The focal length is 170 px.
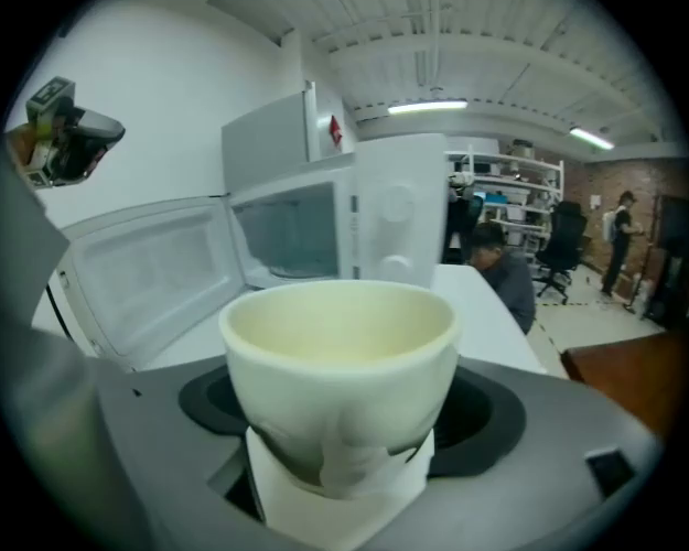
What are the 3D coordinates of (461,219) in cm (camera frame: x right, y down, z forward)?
(114.2, -54.2, 138.8)

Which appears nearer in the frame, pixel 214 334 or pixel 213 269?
pixel 214 334

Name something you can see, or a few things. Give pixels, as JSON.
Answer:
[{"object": "cup", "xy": [338, 357]}, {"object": "microwave", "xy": [375, 217]}]

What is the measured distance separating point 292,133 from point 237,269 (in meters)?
0.620

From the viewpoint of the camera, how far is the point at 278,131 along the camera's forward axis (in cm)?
56.9

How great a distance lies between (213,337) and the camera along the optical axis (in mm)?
250

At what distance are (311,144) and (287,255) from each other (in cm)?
48.2

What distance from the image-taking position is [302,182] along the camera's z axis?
241 mm

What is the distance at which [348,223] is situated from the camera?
0.233 meters

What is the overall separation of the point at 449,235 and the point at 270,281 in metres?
1.765

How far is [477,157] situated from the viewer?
2053mm

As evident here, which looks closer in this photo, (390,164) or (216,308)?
(390,164)

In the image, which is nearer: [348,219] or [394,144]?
[394,144]

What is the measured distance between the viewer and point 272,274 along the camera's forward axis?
37.3 centimetres

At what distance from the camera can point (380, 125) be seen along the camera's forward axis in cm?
273.6

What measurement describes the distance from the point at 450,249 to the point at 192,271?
6.473 ft

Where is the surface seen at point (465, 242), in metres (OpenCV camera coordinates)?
(1.213, -0.323, 1.437)

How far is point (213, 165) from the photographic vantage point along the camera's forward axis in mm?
692
